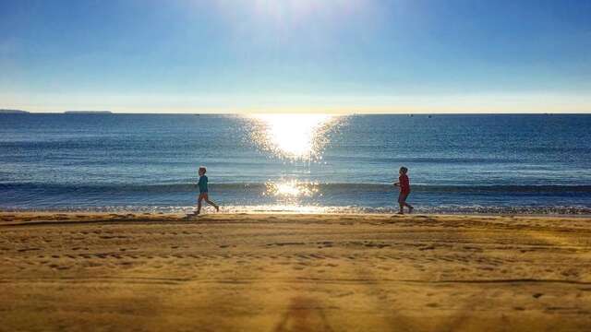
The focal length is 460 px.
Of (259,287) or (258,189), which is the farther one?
(258,189)

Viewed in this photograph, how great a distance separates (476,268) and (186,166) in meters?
31.6

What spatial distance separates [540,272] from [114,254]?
8.64m

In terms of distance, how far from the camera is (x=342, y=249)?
33.9 ft

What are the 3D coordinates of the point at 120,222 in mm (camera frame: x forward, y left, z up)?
(13969, 5333, -1731)

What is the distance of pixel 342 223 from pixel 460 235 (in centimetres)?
334

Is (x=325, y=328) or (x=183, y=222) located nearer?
(x=325, y=328)

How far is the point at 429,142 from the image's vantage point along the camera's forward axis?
230ft

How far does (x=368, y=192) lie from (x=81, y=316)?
63.0 feet

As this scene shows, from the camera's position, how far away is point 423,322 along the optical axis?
653cm

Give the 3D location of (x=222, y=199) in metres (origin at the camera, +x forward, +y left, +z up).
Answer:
(22.84, 3.66, -1.68)

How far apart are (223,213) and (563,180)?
23742 mm

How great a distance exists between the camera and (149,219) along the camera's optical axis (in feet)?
47.5

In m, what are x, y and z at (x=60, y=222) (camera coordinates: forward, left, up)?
(13.94, 7.15, -1.73)

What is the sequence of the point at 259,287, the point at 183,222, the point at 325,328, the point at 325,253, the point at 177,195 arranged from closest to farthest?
1. the point at 325,328
2. the point at 259,287
3. the point at 325,253
4. the point at 183,222
5. the point at 177,195

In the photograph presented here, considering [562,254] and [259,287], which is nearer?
[259,287]

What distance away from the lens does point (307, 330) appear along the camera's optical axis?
20.7 ft

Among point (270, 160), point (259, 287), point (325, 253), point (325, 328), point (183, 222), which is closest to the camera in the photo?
point (325, 328)

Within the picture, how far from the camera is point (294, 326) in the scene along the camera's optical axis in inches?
252

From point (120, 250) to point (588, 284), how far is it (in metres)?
9.36

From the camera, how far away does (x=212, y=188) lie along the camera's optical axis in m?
26.0

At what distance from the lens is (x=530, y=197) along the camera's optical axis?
23.4 metres

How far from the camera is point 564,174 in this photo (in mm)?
32125
